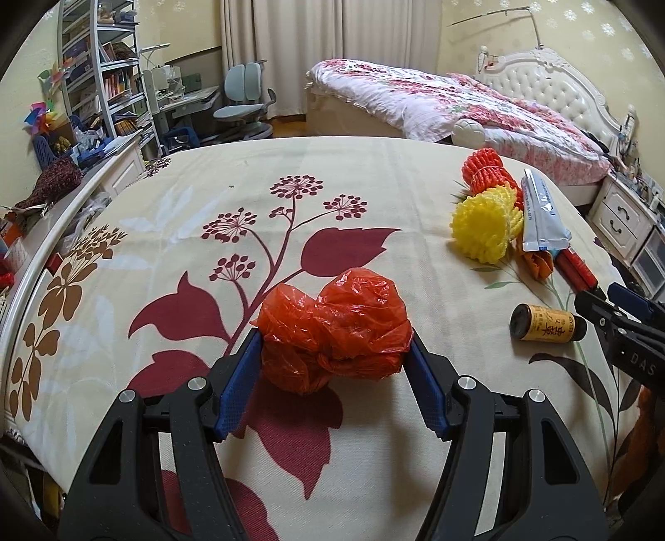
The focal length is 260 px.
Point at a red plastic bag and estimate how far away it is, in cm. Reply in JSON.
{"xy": [356, 331], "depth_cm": 9.5}
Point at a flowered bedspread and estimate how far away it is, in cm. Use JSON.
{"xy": [421, 104], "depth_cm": 61.9}
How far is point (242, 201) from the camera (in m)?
0.245
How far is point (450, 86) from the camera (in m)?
1.046
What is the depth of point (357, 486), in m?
0.088
